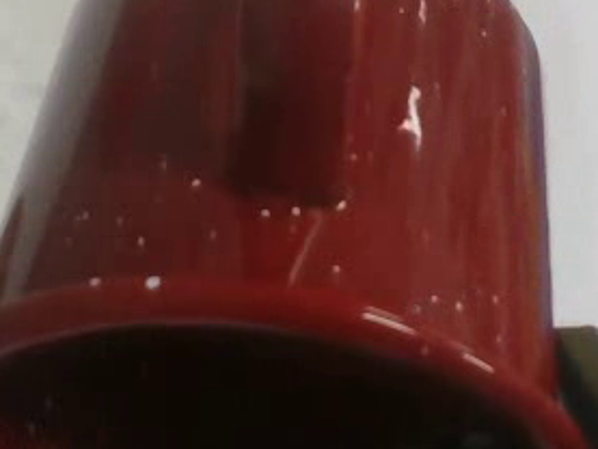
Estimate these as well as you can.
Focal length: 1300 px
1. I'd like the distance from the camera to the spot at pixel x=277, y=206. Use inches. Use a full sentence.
From where the picture was taken, the spot at pixel x=277, y=206 is about 5.6 inches away.
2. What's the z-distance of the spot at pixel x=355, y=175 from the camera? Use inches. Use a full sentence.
In this image, the depth of the spot at pixel x=355, y=175 is roughly 5.8 inches.
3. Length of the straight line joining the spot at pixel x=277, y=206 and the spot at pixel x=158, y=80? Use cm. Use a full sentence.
The estimated distance from the spot at pixel x=158, y=80 to the spot at pixel x=277, y=206 is 2.8 centimetres.
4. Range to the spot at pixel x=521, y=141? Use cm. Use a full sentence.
Relative to the camera, the spot at pixel x=521, y=141 sits at a depth of 17.6 centimetres.
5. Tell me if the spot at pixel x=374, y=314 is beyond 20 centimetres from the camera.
no
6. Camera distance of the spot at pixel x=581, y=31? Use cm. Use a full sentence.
The spot at pixel x=581, y=31 appears at a camera distance of 48.3 centimetres.
